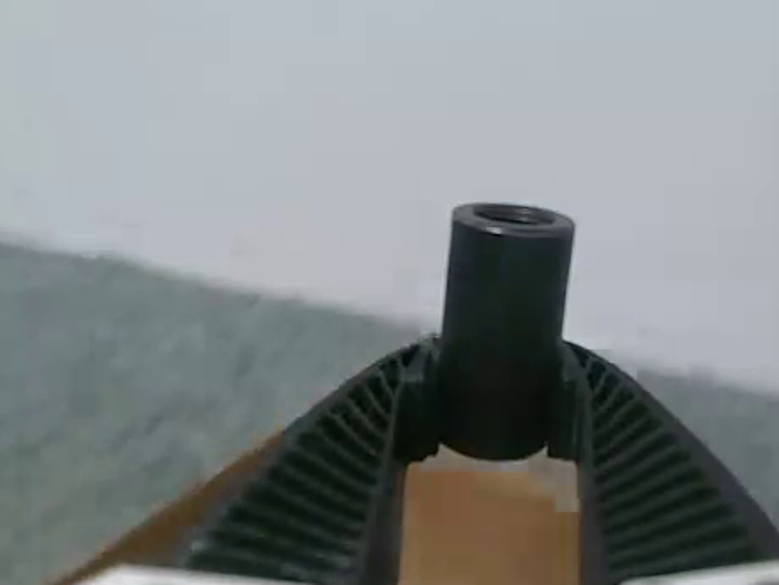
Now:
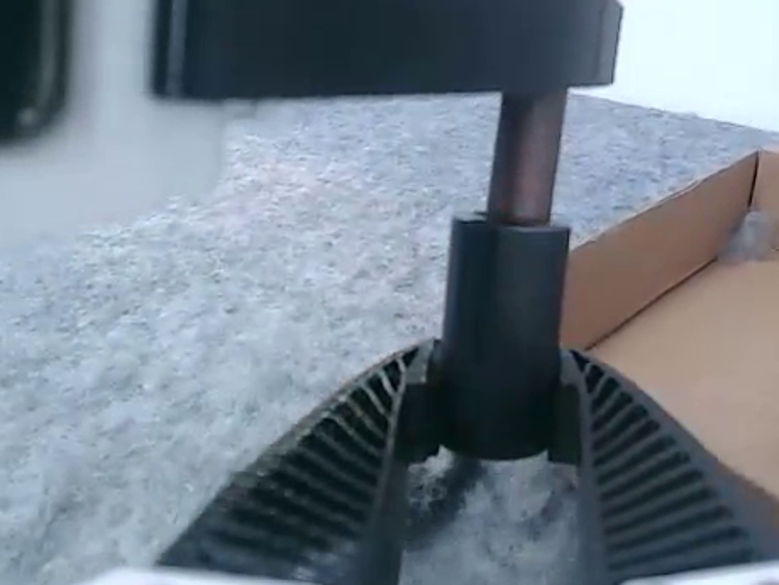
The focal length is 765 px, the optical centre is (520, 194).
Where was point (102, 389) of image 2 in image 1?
out of view
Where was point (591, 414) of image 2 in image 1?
on the gripper
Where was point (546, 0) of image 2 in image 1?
moved
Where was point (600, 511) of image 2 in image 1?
on the gripper
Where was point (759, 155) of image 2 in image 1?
hidden
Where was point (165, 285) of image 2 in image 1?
out of view
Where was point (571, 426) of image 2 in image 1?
on the gripper
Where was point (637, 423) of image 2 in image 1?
on the gripper
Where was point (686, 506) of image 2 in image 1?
on the gripper
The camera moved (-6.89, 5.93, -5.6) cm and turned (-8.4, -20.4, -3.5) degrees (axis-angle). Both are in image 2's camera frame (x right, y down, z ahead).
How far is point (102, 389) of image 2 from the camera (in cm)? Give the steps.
In image 1: out of view, so can't triangulate
Estimated depth ≈ 25.4 cm
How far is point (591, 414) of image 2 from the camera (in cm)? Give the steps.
In image 1: it moves with the camera, so can't triangulate
Estimated depth ≈ 10.9 cm
